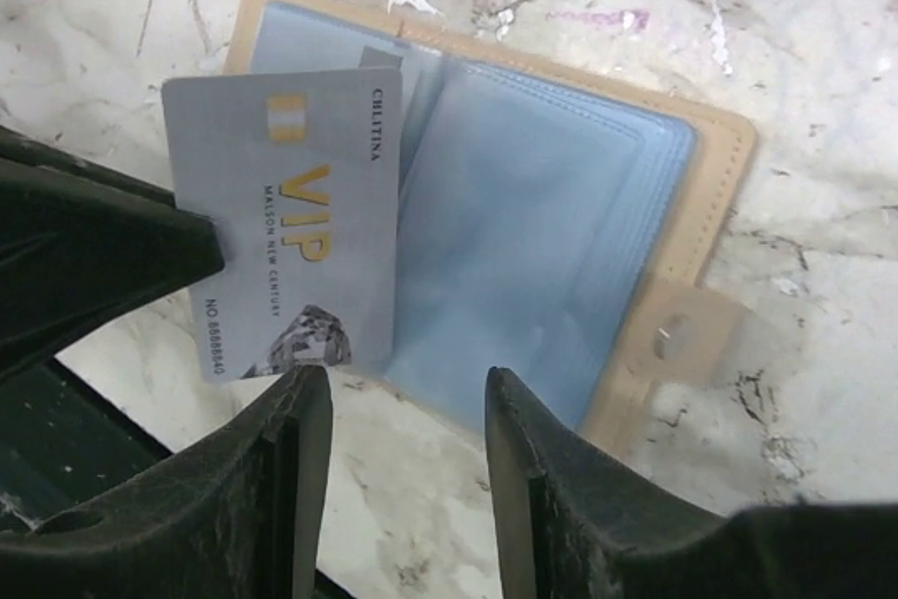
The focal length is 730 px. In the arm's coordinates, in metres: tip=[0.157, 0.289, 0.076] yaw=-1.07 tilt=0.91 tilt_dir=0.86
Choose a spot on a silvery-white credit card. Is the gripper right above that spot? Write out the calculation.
Silvery-white credit card: pixel (286, 139)
Going straight down, the gripper lands at: (496, 351)
Error right in the image ≈ -0.032 m
Error up in the image ≈ 0.053 m
Image right, in the arm's axes = (cos(yaw), sin(yaw)) = (cos(-1.07), sin(-1.07)) = (0.480, -0.877)
Image up, in the arm's axes = (-sin(yaw), cos(yaw)) = (0.877, 0.480)
Move = error right × image right + error up × image up = -0.032 × (0.480, -0.877) + 0.053 × (0.877, 0.480) = (0.031, 0.054) m
New position = tip + move = (0.157, 0.289) + (0.031, 0.054) = (0.188, 0.343) m
Distance to move = √(0.031² + 0.054²) = 0.062 m
Lined up (within 0.02 m)? 0.062 ≥ 0.02, so no
